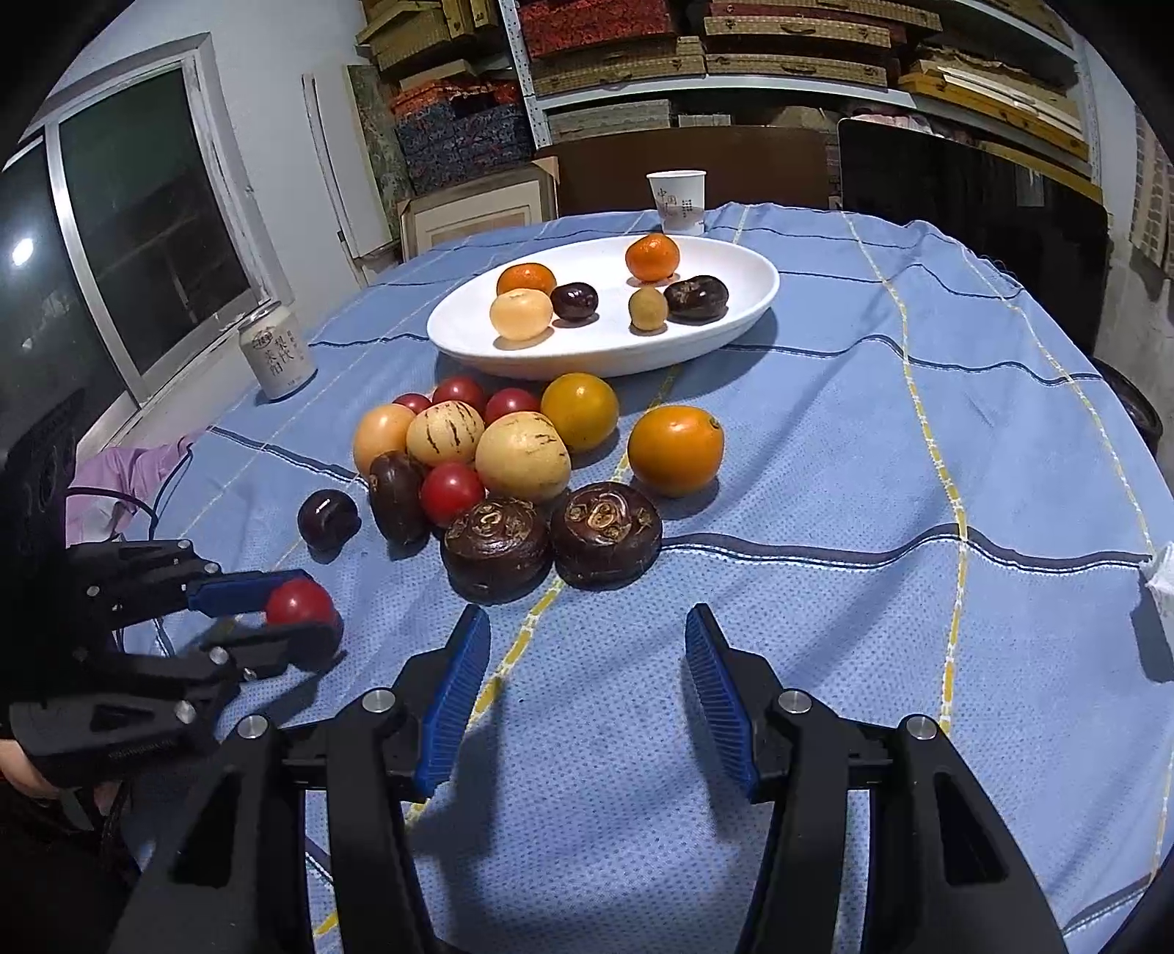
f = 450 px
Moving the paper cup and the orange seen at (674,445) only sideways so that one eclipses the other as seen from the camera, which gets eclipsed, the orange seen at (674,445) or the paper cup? the paper cup
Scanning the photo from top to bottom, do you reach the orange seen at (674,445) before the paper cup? no
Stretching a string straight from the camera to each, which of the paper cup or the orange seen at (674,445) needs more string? the paper cup
